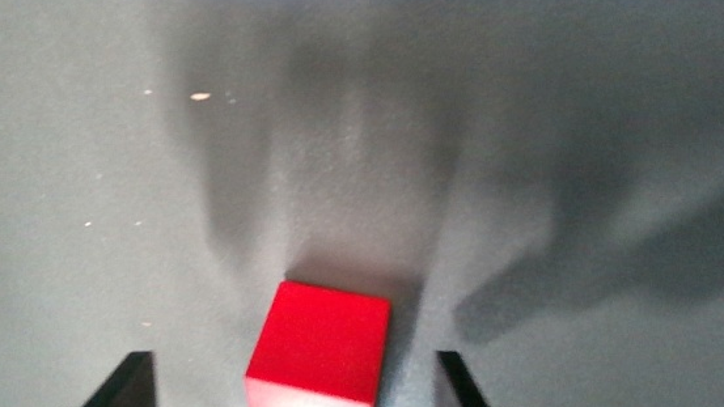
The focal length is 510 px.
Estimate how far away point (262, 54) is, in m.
0.112
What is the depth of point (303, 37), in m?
0.107
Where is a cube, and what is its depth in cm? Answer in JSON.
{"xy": [312, 374], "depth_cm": 13.1}
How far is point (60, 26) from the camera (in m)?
0.124
